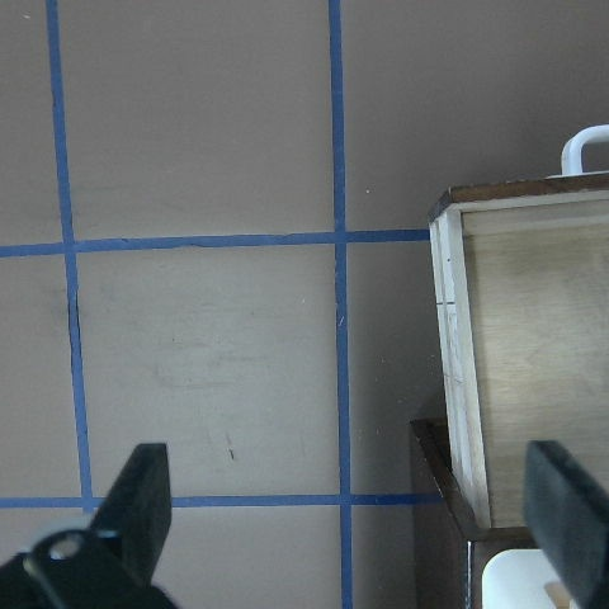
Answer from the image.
Input: find the forward offset of the drawer at (452, 369) from the fingertips along the gripper's axis
Measure in cm. A rough figure will do. Answer in JSON.
Output: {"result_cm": 21}
Input: To grab the drawer at (452, 369), do I steer left or right? Answer in JSON.
Output: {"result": "right"}
